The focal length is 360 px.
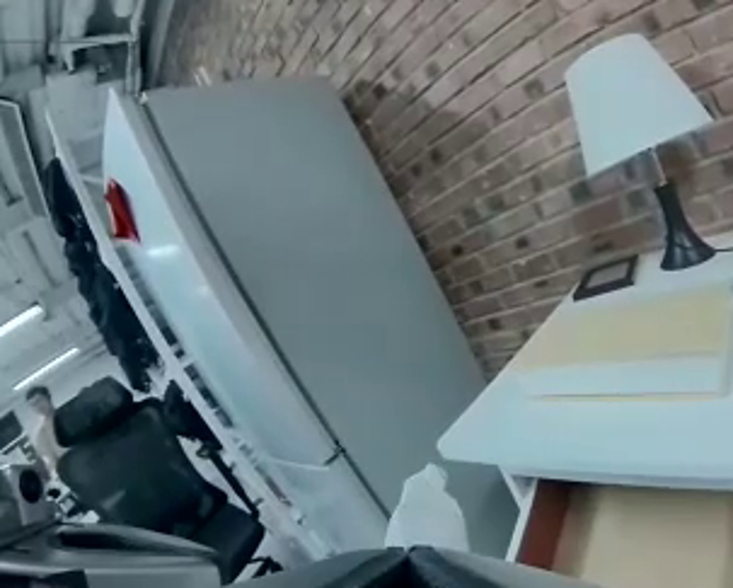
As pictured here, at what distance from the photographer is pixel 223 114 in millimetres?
769

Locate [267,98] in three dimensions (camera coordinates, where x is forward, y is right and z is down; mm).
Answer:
(846, -239, -466)

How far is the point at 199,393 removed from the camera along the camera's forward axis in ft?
3.490

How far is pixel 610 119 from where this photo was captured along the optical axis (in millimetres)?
453

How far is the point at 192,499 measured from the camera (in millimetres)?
1345

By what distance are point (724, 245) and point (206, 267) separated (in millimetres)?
913

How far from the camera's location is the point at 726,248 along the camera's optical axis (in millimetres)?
448

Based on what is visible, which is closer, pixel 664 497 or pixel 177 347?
pixel 664 497

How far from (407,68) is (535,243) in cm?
54.3

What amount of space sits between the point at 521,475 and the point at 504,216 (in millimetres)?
642

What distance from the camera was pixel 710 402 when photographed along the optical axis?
0.206 metres

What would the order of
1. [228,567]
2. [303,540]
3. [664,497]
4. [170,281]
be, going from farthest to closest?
[303,540] → [228,567] → [170,281] → [664,497]

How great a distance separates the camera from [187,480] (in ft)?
4.468

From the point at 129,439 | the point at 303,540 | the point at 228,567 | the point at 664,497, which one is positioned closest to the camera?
the point at 664,497

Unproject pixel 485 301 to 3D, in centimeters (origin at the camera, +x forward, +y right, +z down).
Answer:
(99.4, 33.0, 1.4)

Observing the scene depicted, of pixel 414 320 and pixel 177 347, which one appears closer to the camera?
pixel 414 320

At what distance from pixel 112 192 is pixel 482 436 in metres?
0.919

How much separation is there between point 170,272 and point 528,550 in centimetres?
85.9

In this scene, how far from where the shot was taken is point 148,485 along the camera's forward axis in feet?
4.221

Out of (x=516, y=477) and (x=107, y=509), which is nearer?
(x=516, y=477)

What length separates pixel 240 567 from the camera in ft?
3.165

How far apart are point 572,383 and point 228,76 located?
65.37 inches

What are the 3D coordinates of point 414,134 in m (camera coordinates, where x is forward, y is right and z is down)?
(0.950, 0.118, -0.424)
